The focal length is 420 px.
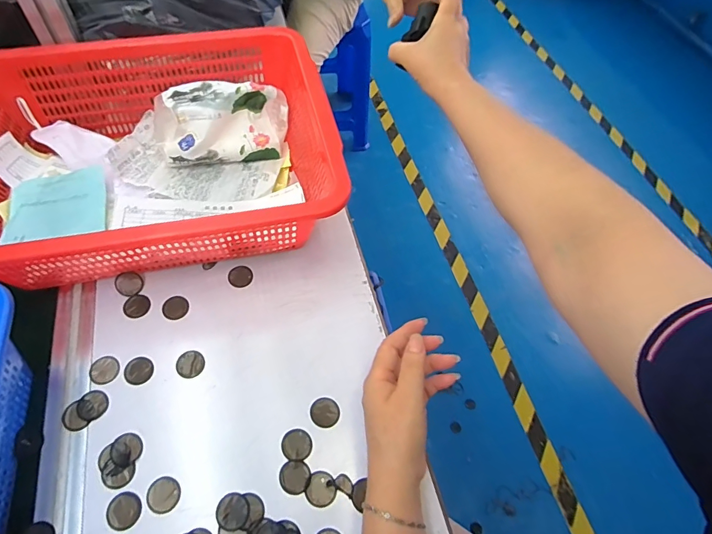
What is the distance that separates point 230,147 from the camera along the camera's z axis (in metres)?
0.498

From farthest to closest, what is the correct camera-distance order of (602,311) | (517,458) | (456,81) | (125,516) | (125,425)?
1. (517,458)
2. (456,81)
3. (125,425)
4. (125,516)
5. (602,311)

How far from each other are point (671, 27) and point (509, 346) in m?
1.926

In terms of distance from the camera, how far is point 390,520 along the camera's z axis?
0.308m

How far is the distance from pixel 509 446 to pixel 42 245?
1102mm

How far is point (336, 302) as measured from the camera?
1.510 ft

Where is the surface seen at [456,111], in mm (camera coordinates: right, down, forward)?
(98, -155, 428)

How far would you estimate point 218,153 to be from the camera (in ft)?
1.624

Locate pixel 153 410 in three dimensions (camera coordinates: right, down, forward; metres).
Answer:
(-0.191, 0.135, 0.374)

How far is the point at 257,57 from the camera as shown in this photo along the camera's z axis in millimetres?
527

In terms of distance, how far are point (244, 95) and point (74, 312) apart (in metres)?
0.308

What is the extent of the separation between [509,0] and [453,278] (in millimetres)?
1852

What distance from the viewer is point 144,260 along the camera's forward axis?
0.417m

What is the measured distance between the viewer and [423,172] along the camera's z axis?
1525 millimetres

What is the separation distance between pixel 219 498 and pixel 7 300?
23.6cm

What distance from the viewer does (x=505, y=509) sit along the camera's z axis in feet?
3.342

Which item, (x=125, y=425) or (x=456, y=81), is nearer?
(x=125, y=425)

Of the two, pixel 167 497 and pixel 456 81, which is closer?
pixel 167 497

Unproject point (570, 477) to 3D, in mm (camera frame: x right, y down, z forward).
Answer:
(517, 516, 1074)

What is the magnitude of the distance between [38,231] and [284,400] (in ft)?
1.030

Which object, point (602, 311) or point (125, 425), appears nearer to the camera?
point (602, 311)

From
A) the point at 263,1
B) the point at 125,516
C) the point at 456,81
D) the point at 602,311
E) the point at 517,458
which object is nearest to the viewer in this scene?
the point at 602,311

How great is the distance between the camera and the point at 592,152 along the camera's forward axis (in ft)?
5.440
